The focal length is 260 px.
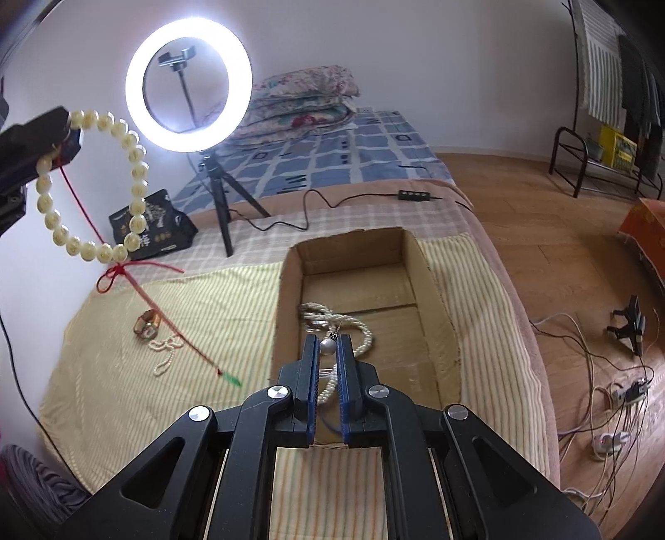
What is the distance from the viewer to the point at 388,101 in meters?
1.246

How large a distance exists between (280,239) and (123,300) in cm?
39.5

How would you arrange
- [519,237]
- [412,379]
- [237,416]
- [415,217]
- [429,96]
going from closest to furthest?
[237,416]
[412,379]
[415,217]
[519,237]
[429,96]

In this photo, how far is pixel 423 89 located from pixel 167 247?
1553 mm

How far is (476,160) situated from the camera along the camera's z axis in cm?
131.3

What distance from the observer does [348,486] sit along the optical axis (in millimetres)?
185

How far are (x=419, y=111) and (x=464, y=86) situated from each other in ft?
1.199

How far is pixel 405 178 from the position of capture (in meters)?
0.594

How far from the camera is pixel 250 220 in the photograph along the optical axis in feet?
1.809

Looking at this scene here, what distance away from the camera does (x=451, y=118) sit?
1.252 metres

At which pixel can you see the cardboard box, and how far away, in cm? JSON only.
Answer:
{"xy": [361, 266], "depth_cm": 37.2}

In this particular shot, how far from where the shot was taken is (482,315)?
0.281 meters

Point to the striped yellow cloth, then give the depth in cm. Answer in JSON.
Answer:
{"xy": [207, 315], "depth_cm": 37.5}

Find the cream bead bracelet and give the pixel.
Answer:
[97, 182]

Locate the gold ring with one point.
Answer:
(146, 326)

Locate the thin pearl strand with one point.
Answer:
[168, 359]

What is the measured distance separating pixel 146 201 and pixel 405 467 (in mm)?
638

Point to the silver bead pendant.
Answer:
(326, 345)

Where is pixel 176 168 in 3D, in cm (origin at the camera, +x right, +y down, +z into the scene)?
(-65.7, -46.9, 89.7)

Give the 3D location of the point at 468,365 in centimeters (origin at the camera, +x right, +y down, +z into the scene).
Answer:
(16.1, 10.2, 24.8)

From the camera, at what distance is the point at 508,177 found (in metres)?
1.141

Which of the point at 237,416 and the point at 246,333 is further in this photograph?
the point at 246,333

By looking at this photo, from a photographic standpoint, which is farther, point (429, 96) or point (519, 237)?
point (429, 96)
